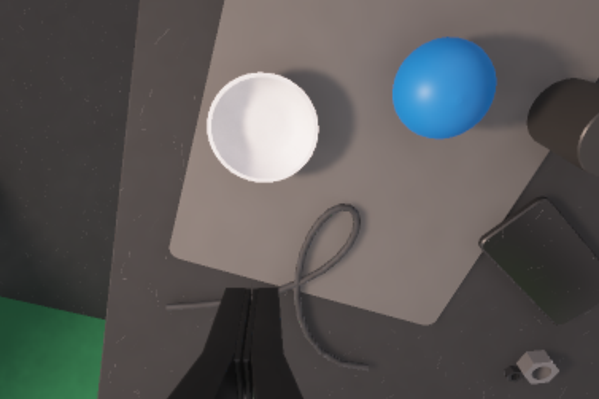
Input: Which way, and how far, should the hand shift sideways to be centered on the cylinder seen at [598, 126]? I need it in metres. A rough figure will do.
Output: Right: 0.21 m.
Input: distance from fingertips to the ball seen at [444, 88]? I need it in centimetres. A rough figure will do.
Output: 20 cm.
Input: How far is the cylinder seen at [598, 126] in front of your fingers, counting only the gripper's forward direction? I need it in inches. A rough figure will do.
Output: 6 in.
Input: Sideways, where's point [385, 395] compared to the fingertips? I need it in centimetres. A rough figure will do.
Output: Right: 13 cm.
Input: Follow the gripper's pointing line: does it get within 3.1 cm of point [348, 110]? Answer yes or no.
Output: No.
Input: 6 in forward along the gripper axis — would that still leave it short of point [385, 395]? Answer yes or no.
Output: Yes.
